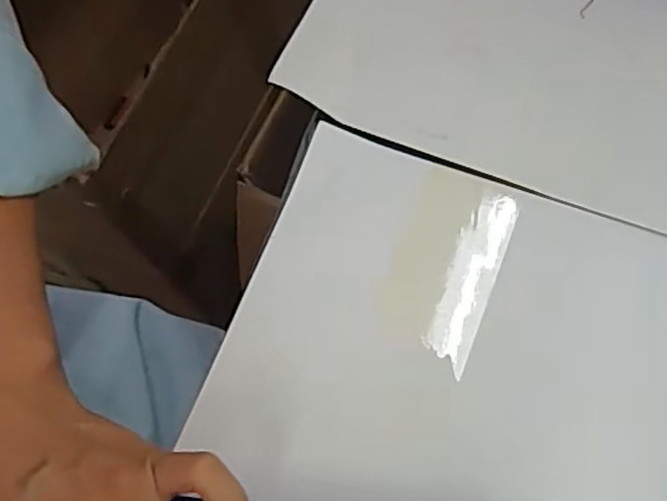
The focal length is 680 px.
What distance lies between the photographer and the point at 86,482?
27.5cm

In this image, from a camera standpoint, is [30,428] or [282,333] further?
[282,333]

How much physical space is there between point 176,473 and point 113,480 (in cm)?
2.3

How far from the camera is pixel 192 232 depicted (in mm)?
846

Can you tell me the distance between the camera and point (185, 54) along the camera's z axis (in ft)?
2.770

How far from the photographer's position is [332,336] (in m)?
0.365

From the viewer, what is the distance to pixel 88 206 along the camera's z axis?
72.9 cm

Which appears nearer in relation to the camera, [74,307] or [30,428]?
[30,428]

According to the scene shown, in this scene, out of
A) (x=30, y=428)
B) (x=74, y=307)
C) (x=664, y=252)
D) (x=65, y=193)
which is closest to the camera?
(x=30, y=428)

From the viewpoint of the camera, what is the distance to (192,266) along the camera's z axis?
84.3cm

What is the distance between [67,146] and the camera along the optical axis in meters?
0.379

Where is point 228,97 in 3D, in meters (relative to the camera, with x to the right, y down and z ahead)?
(-0.120, -0.181, 0.869)

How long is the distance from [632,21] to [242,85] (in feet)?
1.790

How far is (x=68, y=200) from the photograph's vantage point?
70.7 cm

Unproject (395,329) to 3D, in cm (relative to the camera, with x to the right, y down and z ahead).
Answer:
(3.4, 4.3, 36.5)

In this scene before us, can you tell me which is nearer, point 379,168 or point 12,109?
point 12,109

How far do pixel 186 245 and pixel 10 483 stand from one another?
1.894 ft

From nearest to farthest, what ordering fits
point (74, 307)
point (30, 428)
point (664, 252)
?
point (30, 428) → point (664, 252) → point (74, 307)

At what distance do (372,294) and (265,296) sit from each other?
56mm

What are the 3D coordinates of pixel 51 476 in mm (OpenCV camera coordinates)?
(-104, 86, 274)

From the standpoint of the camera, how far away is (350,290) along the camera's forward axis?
372 mm

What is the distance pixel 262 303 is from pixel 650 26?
294 millimetres

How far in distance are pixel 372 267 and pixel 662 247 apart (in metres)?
0.161
